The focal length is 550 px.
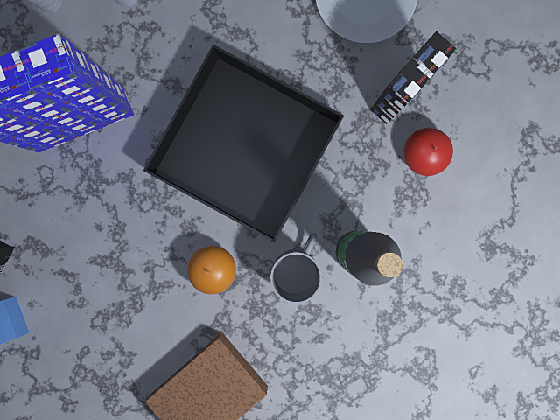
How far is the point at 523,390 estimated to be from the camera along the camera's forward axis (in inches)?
37.52

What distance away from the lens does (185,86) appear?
3.188 feet

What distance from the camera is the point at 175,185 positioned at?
2.963 ft

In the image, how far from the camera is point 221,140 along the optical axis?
966 mm

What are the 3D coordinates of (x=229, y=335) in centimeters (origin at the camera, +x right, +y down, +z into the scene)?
(-8.8, 22.0, 96.0)

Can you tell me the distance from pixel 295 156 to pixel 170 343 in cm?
39.5

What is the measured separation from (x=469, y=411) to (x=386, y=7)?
722mm

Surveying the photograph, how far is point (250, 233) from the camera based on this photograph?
3.163 feet

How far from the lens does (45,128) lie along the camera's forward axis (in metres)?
0.859

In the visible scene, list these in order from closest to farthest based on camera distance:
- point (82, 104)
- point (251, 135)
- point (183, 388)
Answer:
1. point (82, 104)
2. point (183, 388)
3. point (251, 135)

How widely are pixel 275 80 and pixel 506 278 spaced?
52.6 centimetres

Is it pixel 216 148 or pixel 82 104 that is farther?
pixel 216 148

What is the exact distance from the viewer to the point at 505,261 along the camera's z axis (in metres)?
0.959

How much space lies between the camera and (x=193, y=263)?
0.897 m

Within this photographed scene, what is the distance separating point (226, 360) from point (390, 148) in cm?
46.1

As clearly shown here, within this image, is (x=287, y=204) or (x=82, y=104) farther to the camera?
(x=287, y=204)

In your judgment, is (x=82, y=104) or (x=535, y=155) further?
(x=535, y=155)

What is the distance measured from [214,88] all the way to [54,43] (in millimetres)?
321

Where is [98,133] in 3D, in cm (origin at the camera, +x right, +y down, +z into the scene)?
(-32.1, -13.6, 97.1)

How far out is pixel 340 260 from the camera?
2.901 feet

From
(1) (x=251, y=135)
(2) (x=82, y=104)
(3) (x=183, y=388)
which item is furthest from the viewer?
(1) (x=251, y=135)

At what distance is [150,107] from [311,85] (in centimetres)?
28.8

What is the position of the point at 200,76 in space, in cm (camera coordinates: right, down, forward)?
(-13.3, -22.5, 92.3)
